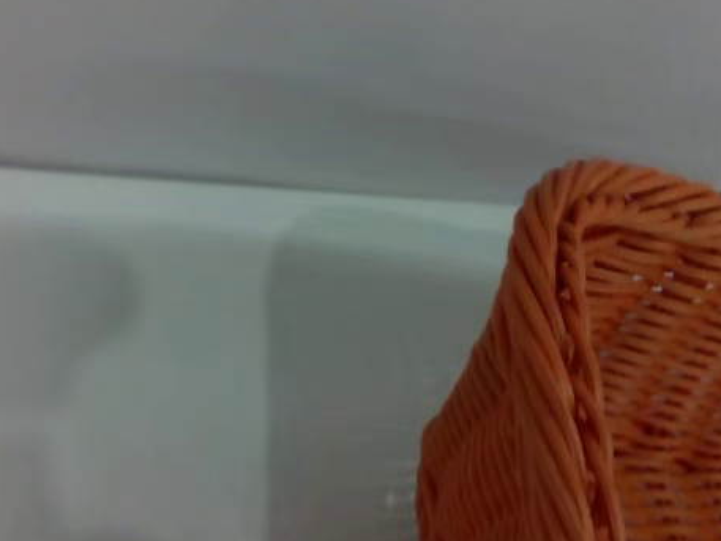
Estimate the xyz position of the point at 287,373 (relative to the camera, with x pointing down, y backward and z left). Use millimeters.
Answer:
(33, -303, 23)

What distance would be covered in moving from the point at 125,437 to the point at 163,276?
0.054m

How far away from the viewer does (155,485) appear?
268mm

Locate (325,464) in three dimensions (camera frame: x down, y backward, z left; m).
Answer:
(0.060, -0.294, 0.011)

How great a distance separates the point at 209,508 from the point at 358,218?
0.113 metres

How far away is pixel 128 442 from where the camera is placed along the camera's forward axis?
0.271m

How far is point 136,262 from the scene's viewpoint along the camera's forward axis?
297 mm

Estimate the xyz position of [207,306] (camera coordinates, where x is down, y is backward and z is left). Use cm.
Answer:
(1.1, -30.1, 4.8)

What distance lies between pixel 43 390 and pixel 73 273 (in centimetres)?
3.8

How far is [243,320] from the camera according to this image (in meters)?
0.304

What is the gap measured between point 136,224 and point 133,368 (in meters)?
0.048

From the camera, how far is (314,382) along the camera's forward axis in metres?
0.305

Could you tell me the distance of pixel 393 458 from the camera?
12.03 inches

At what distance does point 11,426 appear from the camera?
0.847ft

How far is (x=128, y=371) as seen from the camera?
0.280m

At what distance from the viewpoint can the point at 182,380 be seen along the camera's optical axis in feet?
0.938

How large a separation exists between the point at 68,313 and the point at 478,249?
0.151 meters

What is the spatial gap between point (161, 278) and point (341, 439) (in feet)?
0.249
